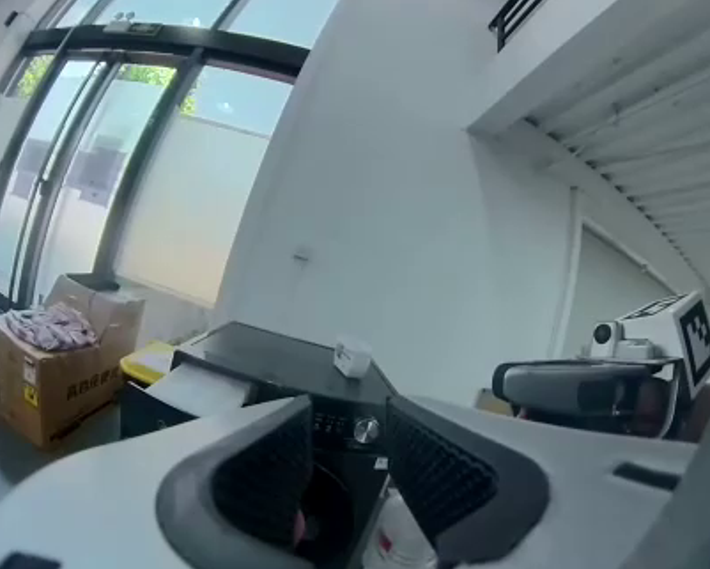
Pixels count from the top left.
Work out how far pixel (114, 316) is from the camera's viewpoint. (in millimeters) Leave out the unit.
1077
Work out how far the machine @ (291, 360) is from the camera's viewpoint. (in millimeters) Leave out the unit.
788
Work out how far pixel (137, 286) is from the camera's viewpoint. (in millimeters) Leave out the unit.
1526
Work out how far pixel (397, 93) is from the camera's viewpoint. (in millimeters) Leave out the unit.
1503
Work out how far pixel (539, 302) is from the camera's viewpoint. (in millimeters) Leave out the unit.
1744
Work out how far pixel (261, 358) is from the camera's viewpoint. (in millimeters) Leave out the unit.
715
